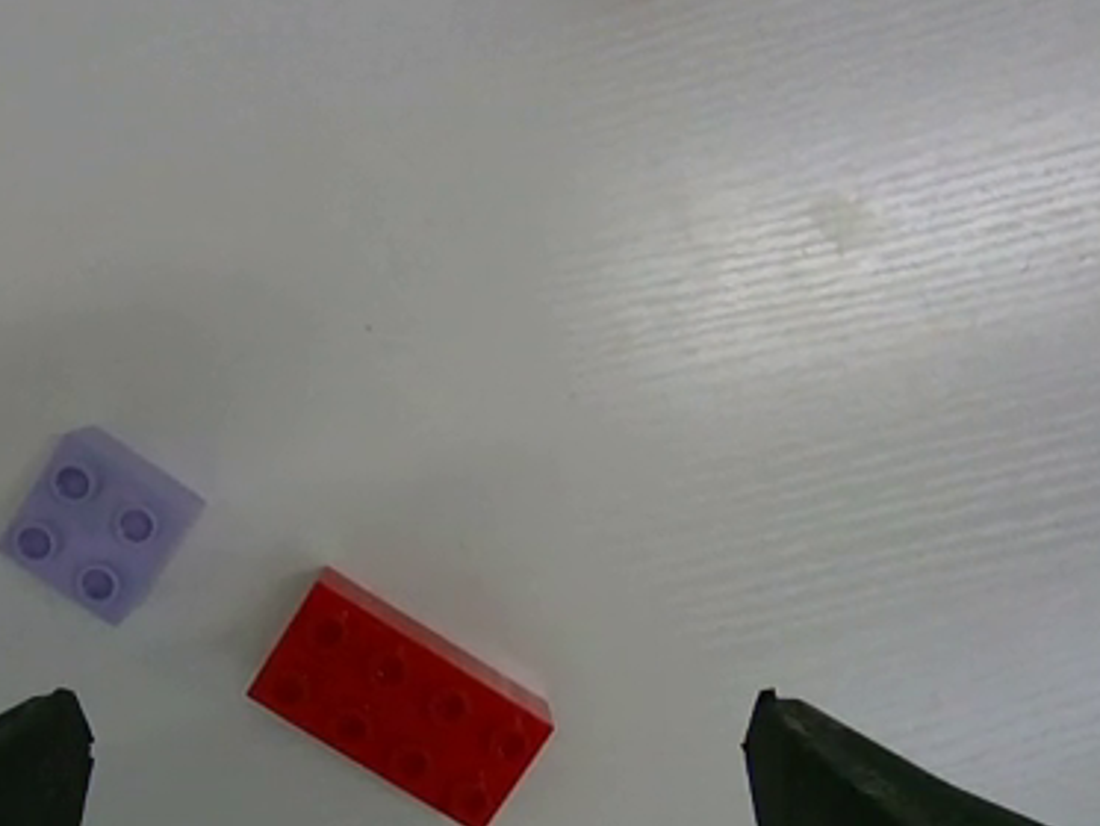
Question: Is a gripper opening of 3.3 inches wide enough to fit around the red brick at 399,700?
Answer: yes

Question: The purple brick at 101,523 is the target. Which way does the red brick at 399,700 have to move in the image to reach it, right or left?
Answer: left

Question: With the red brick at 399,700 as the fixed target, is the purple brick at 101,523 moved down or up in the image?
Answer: down

